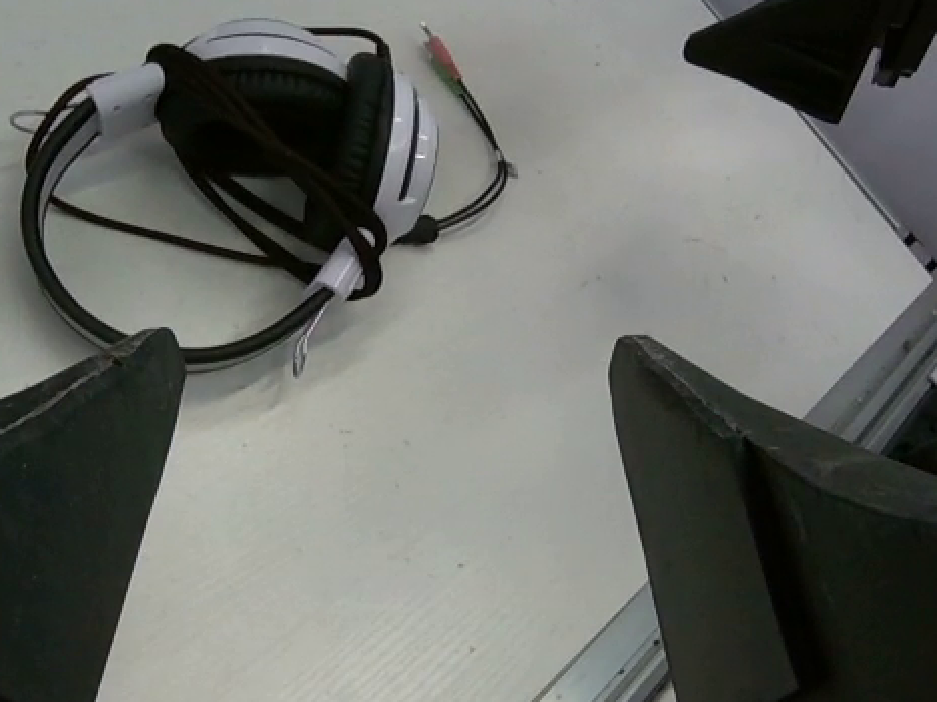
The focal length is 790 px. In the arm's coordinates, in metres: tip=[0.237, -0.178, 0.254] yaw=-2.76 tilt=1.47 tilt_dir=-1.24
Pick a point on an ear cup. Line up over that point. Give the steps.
Ear cup: pixel (370, 83)
Going straight down, the gripper lands at: (178, 581)
Error right in the picture ≈ 0.038 m
Error up in the picture ≈ 0.212 m
Picture right, in the arm's axes = (cos(yaw), sin(yaw)) = (cos(-2.76), sin(-2.76)) = (-0.928, -0.372)
Picture up, in the arm's axes = (-sin(yaw), cos(yaw)) = (0.372, -0.928)
Move = error right × picture right + error up × picture up = 0.038 × (-0.928, -0.372) + 0.212 × (0.372, -0.928) = (0.044, -0.211) m
New position = tip + move = (0.237, -0.178) + (0.044, -0.211) = (0.281, -0.389) m
Length of the move = √(0.044² + (-0.211)²) = 0.216 m
Already lined up (within 0.02 m)? 0.216 ≥ 0.02, so no
